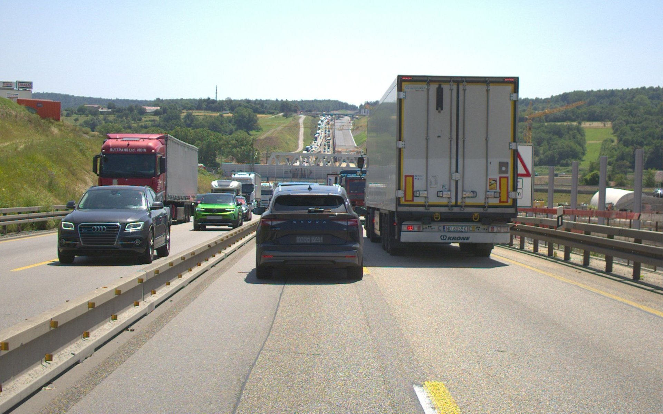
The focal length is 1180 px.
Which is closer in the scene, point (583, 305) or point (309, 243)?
point (583, 305)

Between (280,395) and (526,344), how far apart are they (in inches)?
152

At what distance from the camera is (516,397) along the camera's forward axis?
8733 millimetres

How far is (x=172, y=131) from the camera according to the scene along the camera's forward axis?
169ft

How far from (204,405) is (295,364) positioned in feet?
6.63

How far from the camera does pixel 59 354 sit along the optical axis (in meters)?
9.45

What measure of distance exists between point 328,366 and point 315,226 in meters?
8.68

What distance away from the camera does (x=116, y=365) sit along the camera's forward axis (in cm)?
1011

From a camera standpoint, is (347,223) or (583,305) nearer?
(583,305)

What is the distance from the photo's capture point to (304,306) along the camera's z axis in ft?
50.2

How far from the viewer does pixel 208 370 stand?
9.85m

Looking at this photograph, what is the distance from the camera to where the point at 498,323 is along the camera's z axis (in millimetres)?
13676

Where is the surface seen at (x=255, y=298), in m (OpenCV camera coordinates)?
(-1.01, 1.31, 16.27)

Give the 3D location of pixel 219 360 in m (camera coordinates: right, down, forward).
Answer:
(-0.97, 1.39, 10.44)

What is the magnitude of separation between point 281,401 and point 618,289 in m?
11.4

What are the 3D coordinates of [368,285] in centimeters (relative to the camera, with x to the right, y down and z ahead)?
(63, 131, 1877)

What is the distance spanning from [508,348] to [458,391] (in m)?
2.70

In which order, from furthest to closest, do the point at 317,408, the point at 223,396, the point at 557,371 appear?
the point at 557,371
the point at 223,396
the point at 317,408

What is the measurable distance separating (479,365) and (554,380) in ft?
3.06

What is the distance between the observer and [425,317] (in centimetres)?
1410

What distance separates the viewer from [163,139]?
163 ft

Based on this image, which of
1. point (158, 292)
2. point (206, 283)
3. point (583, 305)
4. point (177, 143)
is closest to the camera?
point (158, 292)

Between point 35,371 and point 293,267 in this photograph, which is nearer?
point 35,371
